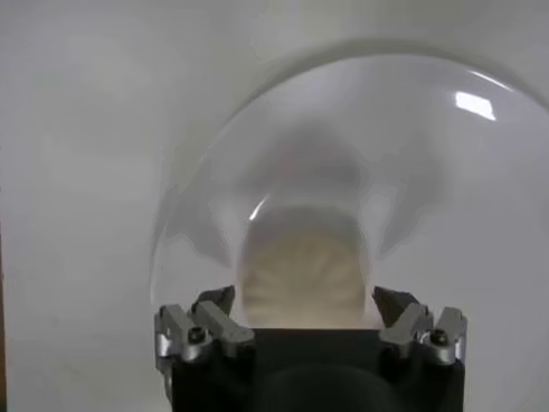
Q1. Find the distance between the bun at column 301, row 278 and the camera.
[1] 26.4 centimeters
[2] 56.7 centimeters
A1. [1] 26.4 centimeters

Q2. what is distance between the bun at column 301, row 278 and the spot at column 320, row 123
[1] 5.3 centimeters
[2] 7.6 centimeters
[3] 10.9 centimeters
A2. [3] 10.9 centimeters

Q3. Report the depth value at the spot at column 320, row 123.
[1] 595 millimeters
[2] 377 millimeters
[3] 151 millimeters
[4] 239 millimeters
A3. [4] 239 millimeters

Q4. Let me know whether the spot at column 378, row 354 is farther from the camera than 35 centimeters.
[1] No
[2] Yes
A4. [1] No

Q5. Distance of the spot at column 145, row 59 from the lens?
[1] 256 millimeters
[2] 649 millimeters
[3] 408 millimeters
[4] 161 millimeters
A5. [1] 256 millimeters

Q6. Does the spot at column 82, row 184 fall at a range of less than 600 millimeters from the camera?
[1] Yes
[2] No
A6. [1] Yes

